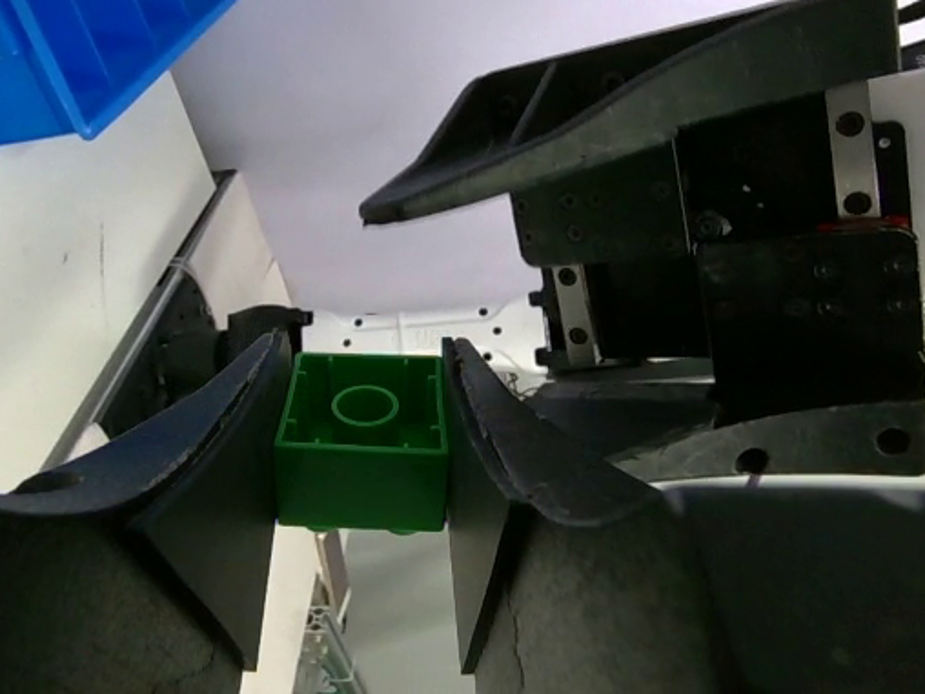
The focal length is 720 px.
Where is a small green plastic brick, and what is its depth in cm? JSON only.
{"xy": [359, 449], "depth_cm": 12.1}
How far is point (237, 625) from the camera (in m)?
0.098
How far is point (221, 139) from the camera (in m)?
0.830
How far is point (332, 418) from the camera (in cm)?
13.3
